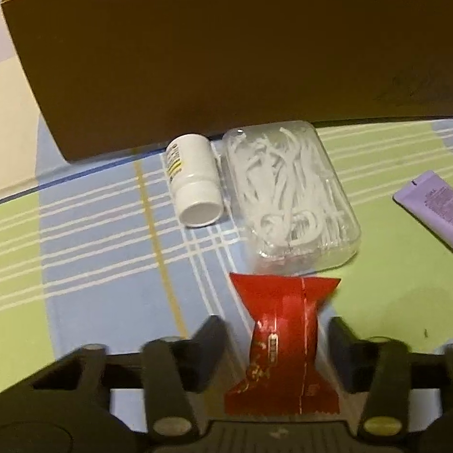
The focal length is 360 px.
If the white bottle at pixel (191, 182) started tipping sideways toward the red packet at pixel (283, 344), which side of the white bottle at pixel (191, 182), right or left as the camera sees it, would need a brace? Right
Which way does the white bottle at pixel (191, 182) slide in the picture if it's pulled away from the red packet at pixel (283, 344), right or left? Left
